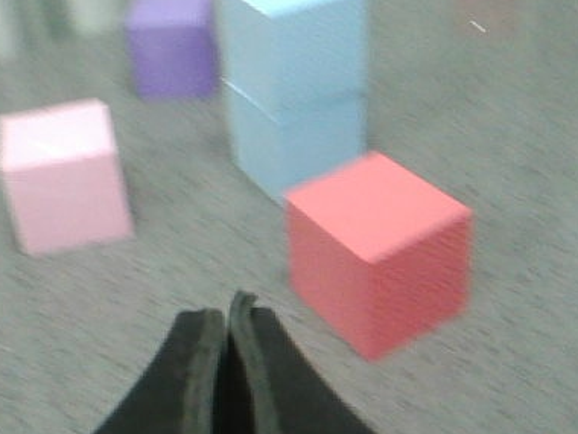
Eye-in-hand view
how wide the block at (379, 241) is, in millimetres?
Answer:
I'd put it at 92 millimetres.
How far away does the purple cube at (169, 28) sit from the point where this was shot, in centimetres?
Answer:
Somewhere near 54.5 centimetres.
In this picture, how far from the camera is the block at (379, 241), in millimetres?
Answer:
Somewhere near 319 millimetres.
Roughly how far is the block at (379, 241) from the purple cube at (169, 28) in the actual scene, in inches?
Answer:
11.2 inches
